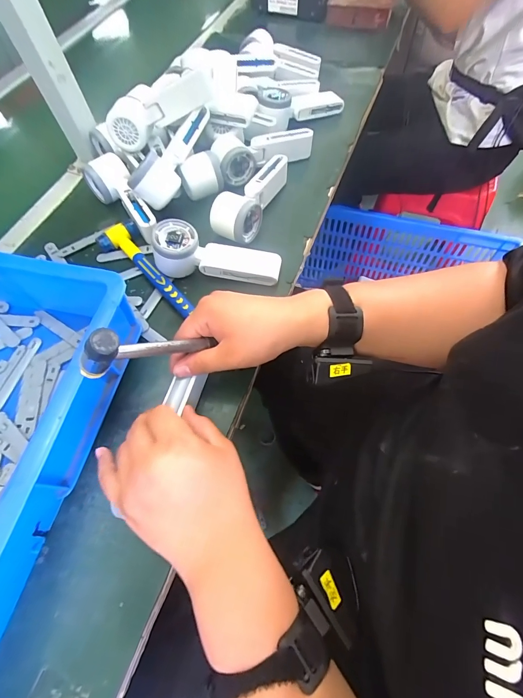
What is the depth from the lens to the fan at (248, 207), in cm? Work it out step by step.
Edge pixels: (277, 154), (228, 240)
Physical span across the line of sight ≈ 14.4 cm
Span in pixels = sqrt((277 - 228)^2 + (240 - 154)^2) = 99 px
Focal length ≈ 330 px
Depth = focal length * physical span / span in pixels = 330 * 14.4 / 99 = 48.0 cm
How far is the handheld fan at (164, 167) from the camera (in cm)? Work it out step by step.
Edge pixels: (209, 111), (139, 197)
Physical span across the line of sight ≈ 15.6 cm
Span in pixels = sqrt((209 - 139)^2 + (197 - 111)^2) = 111 px
Depth = focal length * physical span / span in pixels = 330 * 15.6 / 111 = 46.4 cm
